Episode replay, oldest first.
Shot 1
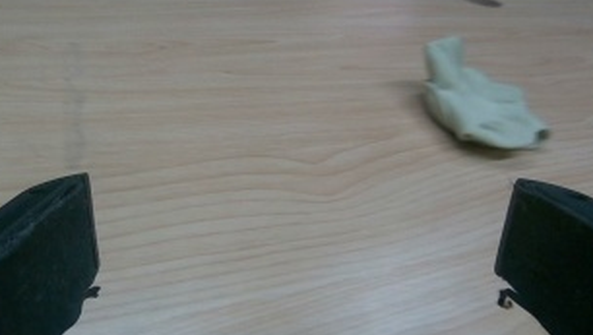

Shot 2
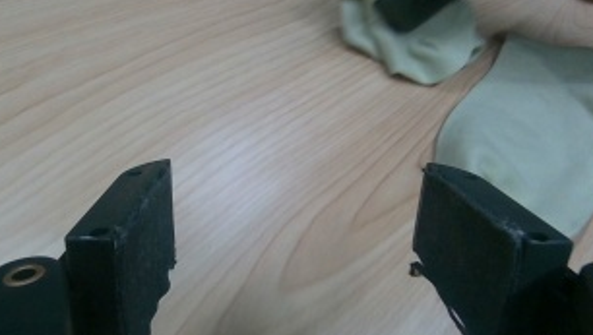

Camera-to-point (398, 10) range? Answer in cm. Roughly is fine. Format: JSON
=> {"result_cm": 22}
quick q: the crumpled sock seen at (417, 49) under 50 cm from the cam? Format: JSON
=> {"result": true}
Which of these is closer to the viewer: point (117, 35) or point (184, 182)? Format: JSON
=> {"result": "point (184, 182)"}
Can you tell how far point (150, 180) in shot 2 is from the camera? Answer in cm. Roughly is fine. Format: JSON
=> {"result_cm": 9}
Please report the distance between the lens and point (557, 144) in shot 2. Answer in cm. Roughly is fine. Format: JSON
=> {"result_cm": 22}
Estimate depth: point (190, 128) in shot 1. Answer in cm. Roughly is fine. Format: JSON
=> {"result_cm": 23}
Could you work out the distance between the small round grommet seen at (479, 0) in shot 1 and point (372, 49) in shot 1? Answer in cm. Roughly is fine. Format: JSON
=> {"result_cm": 27}
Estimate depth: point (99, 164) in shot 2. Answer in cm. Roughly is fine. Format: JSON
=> {"result_cm": 15}
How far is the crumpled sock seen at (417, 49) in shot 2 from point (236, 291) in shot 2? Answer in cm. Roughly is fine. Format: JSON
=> {"result_cm": 17}
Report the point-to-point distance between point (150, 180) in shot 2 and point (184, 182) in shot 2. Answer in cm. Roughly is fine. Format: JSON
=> {"result_cm": 7}
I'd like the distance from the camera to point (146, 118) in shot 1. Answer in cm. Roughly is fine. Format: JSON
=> {"result_cm": 24}
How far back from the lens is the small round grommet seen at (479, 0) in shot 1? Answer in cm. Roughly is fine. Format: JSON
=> {"result_cm": 55}
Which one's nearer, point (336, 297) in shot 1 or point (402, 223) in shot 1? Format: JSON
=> {"result": "point (336, 297) in shot 1"}
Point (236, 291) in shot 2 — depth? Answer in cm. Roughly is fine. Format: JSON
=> {"result_cm": 13}
